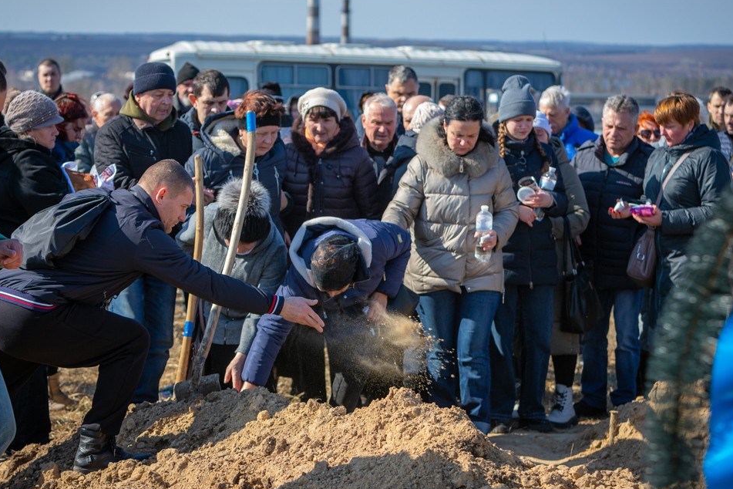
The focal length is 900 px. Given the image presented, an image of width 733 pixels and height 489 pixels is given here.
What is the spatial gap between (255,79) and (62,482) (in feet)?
37.8

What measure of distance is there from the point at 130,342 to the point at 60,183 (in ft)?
3.63

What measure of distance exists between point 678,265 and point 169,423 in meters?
3.26

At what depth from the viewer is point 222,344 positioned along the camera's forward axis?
544 cm

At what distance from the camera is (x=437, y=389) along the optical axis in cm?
560

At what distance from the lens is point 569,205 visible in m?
6.00

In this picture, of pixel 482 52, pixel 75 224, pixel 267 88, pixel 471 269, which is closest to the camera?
pixel 75 224

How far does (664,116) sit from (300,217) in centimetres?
246

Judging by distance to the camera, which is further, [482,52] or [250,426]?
[482,52]

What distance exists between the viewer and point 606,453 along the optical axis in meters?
5.10

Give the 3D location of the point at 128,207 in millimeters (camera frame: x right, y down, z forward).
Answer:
(-1090, -171, 4116)

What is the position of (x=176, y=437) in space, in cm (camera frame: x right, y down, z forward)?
(-99, 101, 469)

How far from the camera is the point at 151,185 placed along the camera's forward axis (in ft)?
13.7

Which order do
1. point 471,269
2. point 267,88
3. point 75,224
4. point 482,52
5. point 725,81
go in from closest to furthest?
point 75,224 → point 471,269 → point 267,88 → point 482,52 → point 725,81

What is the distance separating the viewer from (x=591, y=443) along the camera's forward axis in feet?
18.0

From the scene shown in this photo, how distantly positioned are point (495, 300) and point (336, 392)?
1.11 meters

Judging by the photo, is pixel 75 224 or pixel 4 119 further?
pixel 4 119

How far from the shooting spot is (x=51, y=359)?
417cm

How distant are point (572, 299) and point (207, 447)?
2.75 meters

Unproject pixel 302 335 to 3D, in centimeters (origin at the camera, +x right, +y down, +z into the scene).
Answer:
(-39, 55, 548)

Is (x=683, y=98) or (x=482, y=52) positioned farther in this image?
(x=482, y=52)

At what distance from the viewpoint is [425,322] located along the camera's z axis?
5.54 metres

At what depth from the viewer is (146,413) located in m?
5.02
